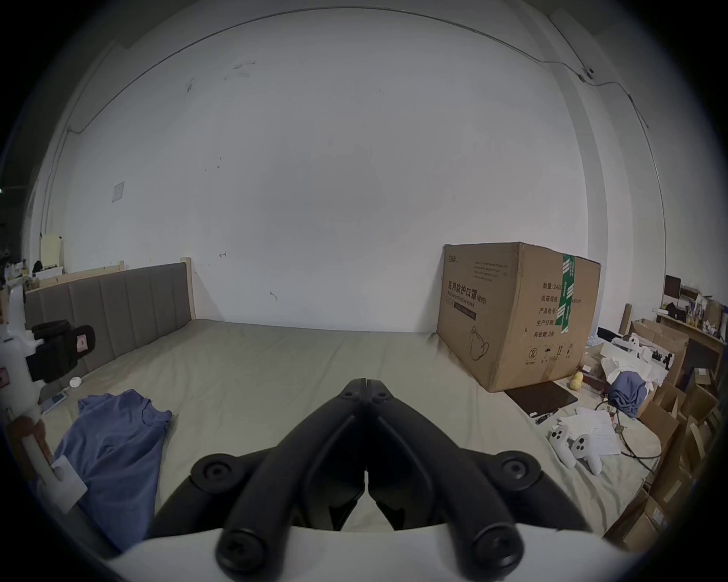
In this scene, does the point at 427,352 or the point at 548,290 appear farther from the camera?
the point at 427,352

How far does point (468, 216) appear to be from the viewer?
1.081 meters

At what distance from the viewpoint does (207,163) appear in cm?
97.1

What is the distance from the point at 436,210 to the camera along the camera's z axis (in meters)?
1.076

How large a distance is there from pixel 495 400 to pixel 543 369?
269mm

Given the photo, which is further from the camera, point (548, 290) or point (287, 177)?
point (287, 177)

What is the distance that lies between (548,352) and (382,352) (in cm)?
68.0

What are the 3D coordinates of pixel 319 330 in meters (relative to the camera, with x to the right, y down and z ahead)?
(-0.233, 0.209, 1.122)

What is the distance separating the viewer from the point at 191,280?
1084 mm

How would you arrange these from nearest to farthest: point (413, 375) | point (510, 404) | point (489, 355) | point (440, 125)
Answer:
1. point (510, 404)
2. point (489, 355)
3. point (413, 375)
4. point (440, 125)

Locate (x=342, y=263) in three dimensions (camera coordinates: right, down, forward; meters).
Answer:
(-0.112, -0.146, 1.120)

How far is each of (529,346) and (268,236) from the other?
1284mm

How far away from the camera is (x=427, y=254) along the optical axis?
1.123 meters

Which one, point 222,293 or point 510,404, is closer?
point 510,404

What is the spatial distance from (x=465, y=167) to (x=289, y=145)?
3.317ft

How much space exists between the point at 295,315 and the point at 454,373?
85.7cm

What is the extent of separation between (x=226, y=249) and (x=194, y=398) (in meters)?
0.892

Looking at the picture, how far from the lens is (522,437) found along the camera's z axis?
36.9 centimetres

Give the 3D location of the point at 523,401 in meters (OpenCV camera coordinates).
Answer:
(0.522, 0.359, 0.520)

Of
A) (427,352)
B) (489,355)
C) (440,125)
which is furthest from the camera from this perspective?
(440,125)

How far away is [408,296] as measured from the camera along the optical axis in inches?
45.76

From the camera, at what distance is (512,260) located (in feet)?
1.804

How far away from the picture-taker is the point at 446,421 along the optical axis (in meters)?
0.481
